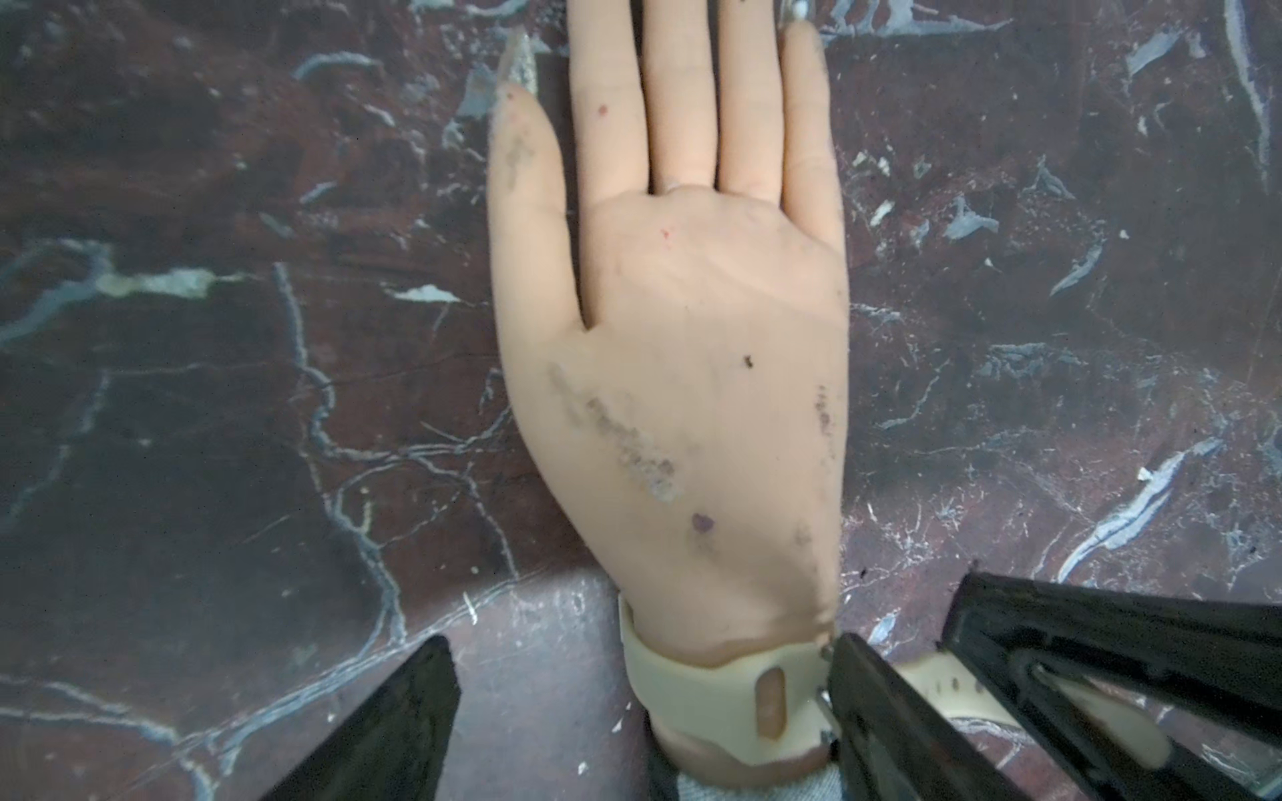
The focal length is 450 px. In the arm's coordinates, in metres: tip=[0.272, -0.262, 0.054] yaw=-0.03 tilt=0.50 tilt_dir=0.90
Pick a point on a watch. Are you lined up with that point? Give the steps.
Watch: at (702, 701)
Where the gripper would land: (629, 632)
Offset right in the picture ≈ 0.013 m
Offset up in the picture ≈ -0.012 m
Picture right, in the arm's axes = (cos(yaw), sin(yaw)) = (cos(-0.03), sin(-0.03)) = (1.000, -0.030)
Picture up, in the arm's axes = (-sin(yaw), cos(yaw)) = (0.030, 1.000)
Move = offset right × picture right + offset up × picture up = 0.013 × (1.000, -0.030) + (-0.012) × (0.030, 1.000) = (0.013, -0.012) m
Goal = tip + move = (0.272, -0.262) + (0.013, -0.012) = (0.285, -0.274) m
Length of the move = √(0.013² + (-0.012)²) = 0.018 m
Lined up (within 0.02 m)? 0.018 < 0.02, so yes
